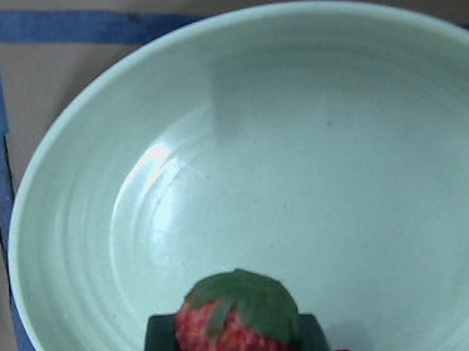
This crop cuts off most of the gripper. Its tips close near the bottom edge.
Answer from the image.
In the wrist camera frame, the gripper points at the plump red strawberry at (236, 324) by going up.
